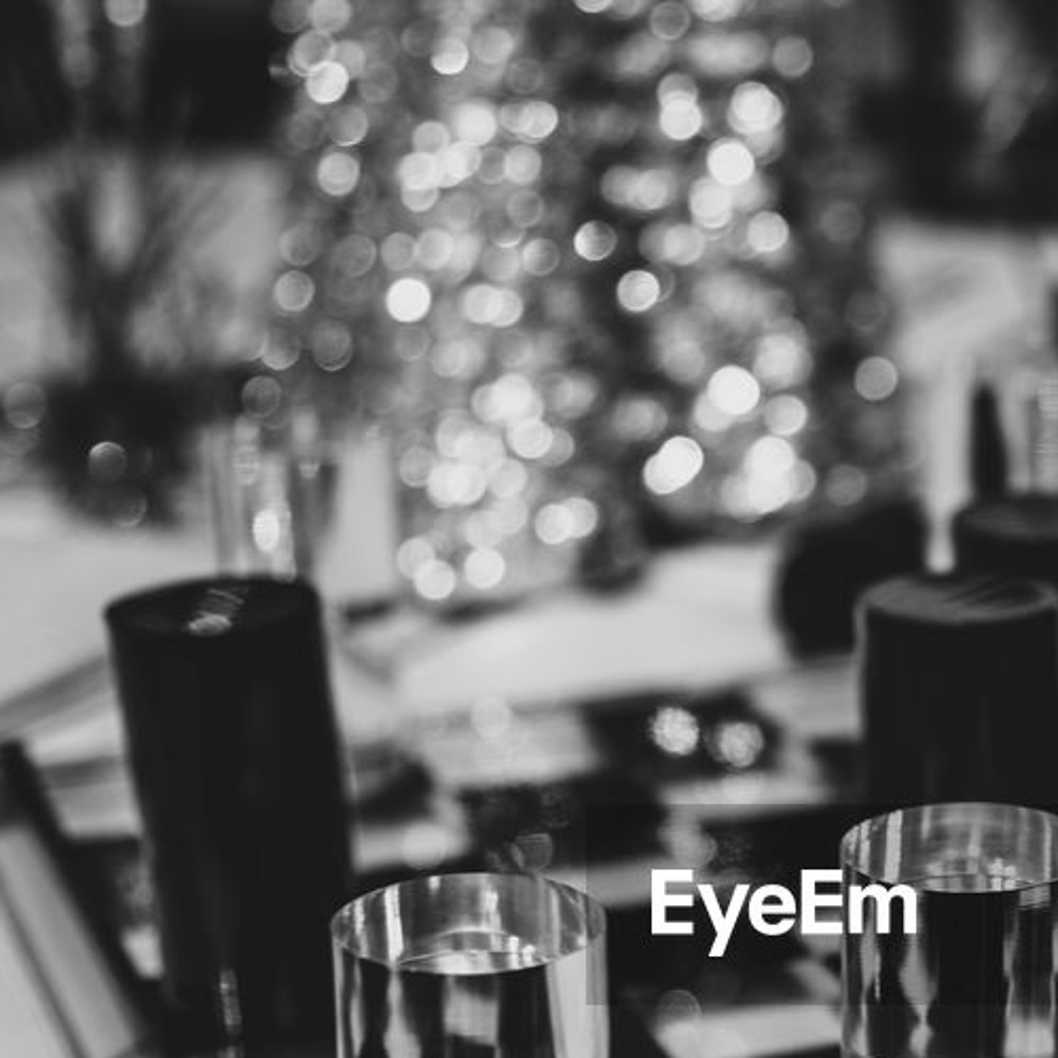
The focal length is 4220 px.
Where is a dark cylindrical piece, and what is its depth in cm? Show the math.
Pixel: (238, 800)
Edges: (216, 578), (265, 1040)
Size in pixels = sqrt((265 - 216)^2 + (1040 - 578)^2) = 465 px
Physical size: about 6.8 cm
Depth = focal length * physical size / size in pixels = 4220 * 6.8 / 465 = 61.7 cm
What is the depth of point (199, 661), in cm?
60.8
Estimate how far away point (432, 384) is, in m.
0.864
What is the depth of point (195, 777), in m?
0.614
